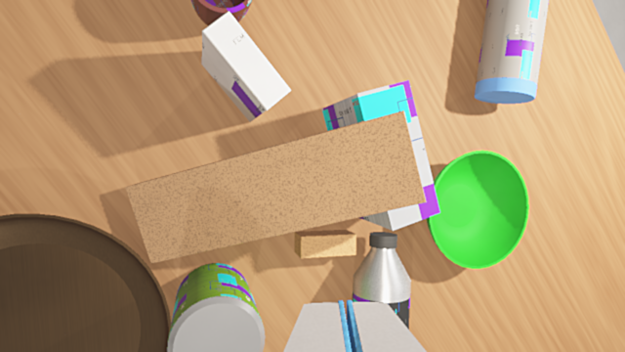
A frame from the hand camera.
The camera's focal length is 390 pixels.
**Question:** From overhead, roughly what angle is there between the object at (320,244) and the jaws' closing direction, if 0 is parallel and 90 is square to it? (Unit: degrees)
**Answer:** 1

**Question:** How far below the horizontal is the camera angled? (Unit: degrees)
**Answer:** 74

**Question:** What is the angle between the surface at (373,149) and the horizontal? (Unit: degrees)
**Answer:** 27

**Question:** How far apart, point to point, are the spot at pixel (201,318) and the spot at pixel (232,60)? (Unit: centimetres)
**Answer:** 19.8

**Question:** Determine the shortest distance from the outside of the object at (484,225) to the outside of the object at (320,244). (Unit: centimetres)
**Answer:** 8.3

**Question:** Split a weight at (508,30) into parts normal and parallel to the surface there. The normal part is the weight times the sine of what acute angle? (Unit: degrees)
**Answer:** 40

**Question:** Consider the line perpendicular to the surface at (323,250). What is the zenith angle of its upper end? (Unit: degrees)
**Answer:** 0

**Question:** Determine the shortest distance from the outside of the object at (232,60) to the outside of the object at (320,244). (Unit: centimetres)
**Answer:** 12.7

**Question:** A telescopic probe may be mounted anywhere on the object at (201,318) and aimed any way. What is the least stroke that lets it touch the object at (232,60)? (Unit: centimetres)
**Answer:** 14.9

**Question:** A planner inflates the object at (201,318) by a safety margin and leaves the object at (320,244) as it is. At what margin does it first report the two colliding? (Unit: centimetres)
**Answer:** 5.9

